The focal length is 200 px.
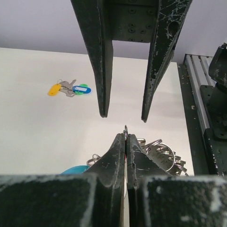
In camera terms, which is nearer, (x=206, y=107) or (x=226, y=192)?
(x=226, y=192)

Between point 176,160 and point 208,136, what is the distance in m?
0.101

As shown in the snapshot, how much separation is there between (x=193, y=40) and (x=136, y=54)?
0.199 metres

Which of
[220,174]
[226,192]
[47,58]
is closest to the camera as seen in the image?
[226,192]

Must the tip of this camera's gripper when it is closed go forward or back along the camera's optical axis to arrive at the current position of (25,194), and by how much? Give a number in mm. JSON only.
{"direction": "back", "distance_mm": 116}

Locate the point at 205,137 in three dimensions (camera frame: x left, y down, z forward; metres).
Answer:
(-0.191, 0.051, 0.411)

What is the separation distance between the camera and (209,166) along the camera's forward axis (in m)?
0.363

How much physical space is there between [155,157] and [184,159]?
2.22 inches

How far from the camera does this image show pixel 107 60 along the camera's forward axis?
158mm

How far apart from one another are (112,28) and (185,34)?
1.895ft

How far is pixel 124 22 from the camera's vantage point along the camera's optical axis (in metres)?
0.173

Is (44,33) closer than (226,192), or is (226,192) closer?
(226,192)

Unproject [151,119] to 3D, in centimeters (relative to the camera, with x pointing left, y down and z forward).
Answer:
(-8.5, 1.4, 45.1)

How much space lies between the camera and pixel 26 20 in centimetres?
73.3

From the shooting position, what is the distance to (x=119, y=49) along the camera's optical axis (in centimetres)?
72.1

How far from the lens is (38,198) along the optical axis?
0.032m

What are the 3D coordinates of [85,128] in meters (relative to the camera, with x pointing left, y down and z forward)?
(0.057, 0.032, 0.430)

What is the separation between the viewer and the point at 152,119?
45.1cm

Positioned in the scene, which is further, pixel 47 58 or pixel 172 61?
pixel 172 61

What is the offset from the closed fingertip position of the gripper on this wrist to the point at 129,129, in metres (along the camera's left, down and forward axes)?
(-0.024, 0.016, 0.278)

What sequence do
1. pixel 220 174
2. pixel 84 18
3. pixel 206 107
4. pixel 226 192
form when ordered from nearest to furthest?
pixel 226 192 < pixel 84 18 < pixel 220 174 < pixel 206 107

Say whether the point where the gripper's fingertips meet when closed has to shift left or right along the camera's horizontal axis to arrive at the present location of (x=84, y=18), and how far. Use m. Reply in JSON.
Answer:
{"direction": "left", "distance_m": 0.028}

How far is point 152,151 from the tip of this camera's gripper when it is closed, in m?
0.236

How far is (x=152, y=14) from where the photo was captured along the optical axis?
160mm

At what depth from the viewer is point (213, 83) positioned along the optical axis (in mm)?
561

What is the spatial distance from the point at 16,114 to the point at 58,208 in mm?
483

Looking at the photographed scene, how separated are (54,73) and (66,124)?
0.751 ft
